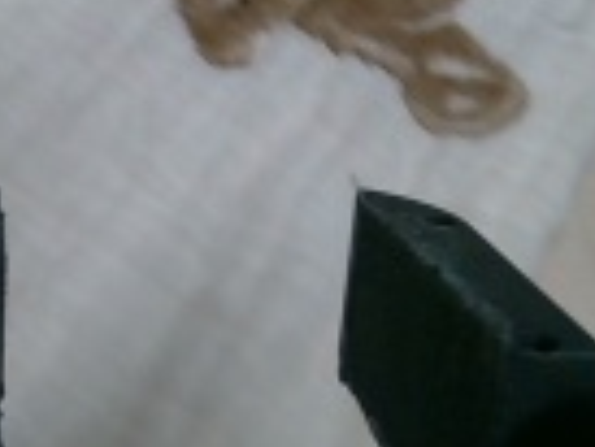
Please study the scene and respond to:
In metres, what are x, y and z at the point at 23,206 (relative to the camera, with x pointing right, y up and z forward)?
(-0.048, 0.003, 0.162)

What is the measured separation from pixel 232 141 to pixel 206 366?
46 mm

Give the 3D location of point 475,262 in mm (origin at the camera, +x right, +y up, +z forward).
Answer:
(15, -3, 91)

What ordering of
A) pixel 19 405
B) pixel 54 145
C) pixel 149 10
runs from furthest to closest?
pixel 149 10 > pixel 54 145 > pixel 19 405

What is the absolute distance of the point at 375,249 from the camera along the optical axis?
10.0 cm

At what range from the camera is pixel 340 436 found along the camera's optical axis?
0.531ft

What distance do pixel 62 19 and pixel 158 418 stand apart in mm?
82

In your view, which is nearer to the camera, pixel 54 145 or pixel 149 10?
pixel 54 145

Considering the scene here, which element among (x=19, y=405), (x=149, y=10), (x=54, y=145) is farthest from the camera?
(x=149, y=10)

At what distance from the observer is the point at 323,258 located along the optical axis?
0.579 feet

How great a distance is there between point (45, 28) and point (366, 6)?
2.74 inches

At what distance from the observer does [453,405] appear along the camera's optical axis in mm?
85

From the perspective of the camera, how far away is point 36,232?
161 millimetres

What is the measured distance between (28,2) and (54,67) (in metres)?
0.02

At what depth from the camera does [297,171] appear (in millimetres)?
183

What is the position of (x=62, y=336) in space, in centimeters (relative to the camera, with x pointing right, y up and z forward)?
(-3.9, -1.9, 15.3)

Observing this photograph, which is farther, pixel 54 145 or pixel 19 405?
pixel 54 145

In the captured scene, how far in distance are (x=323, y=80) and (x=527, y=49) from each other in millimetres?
49

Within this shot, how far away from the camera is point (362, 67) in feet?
0.66

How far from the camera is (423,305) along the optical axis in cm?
9.0

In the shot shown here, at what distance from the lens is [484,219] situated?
0.19 meters

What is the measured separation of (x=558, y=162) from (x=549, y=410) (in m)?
0.13
